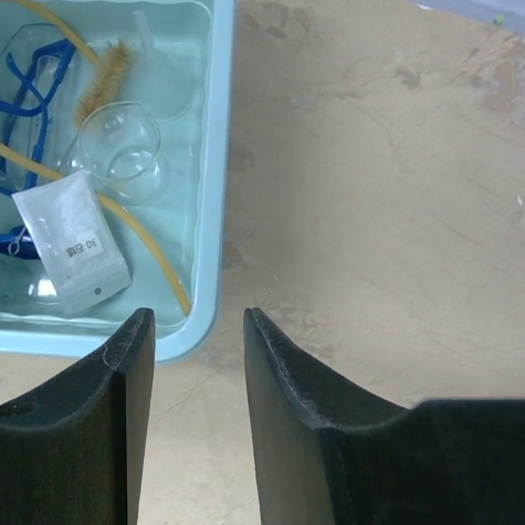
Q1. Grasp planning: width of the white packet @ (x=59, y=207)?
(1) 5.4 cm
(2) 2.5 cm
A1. (1)

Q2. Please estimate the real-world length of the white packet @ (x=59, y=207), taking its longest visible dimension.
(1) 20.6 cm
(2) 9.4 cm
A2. (2)

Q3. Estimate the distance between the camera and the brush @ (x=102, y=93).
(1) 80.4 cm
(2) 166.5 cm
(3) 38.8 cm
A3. (3)

